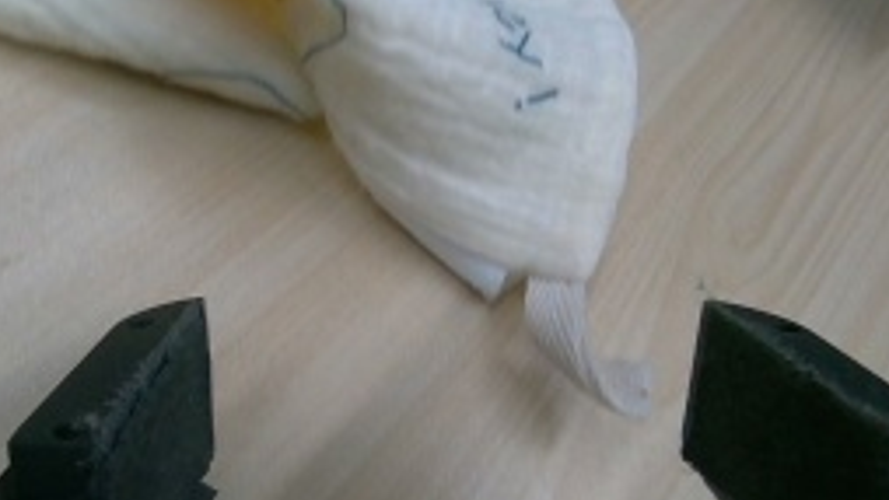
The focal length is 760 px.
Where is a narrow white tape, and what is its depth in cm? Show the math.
Pixel: (586, 351)
Edges: (531, 276), (639, 419)
Size in pixels = √((639 − 531)² + (419 − 276)²) = 179 px
Actual size ≈ 3.4 cm
Distance from the camera = focal length × actual size / size in pixels = 760 × 3.4 / 179 = 14.4 cm
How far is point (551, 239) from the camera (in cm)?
14.2
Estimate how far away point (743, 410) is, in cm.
8.9
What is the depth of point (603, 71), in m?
0.142
